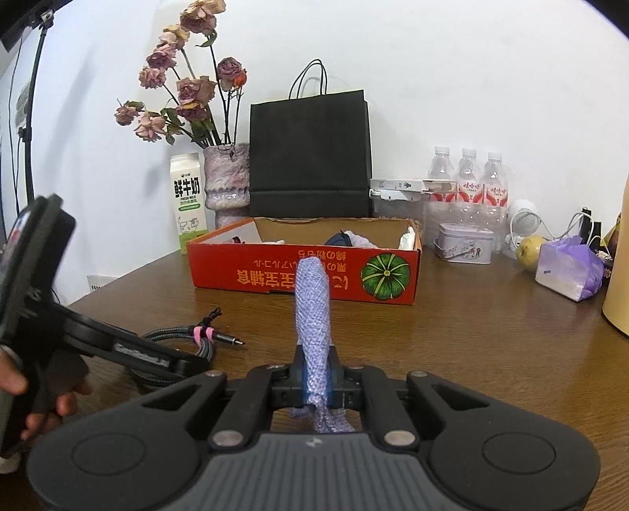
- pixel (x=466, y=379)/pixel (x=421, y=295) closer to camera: Pixel (x=466, y=379)
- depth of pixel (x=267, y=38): 54.5 centimetres
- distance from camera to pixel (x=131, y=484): 3.5 centimetres
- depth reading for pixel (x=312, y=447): 5.3 centimetres
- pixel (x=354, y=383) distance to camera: 9.5 centimetres
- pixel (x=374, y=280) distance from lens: 34.4 centimetres
